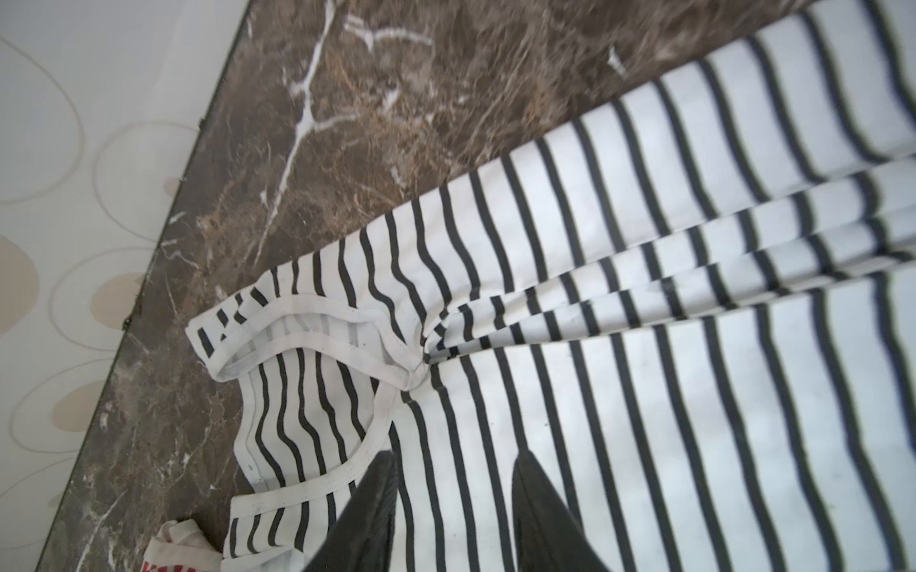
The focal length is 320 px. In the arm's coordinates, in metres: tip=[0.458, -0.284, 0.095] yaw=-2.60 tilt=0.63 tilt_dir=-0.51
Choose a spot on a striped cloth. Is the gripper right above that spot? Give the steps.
Striped cloth: at (637, 304)
Going straight down, the gripper lands at: (504, 399)
Gap right in the picture ~ 0.066 m
Gap up in the picture ~ 0.047 m
Picture right, in the arm's axes = (cos(yaw), sin(yaw)) = (cos(-2.60), sin(-2.60)) = (-0.857, -0.516)
Picture up, in the arm's axes = (-sin(yaw), cos(yaw)) = (0.516, -0.857)
Move = gap right * picture right + gap up * picture up = 0.066 * (-0.857, -0.516) + 0.047 * (0.516, -0.857) = (-0.032, -0.074) m
Goal = tip + move = (0.458, -0.284) + (-0.032, -0.074) = (0.426, -0.358) m
Distance to move = sqrt((-0.032)**2 + (-0.074)**2) = 0.081 m
Lined up (within 0.02 m)? 0.081 >= 0.02, so no
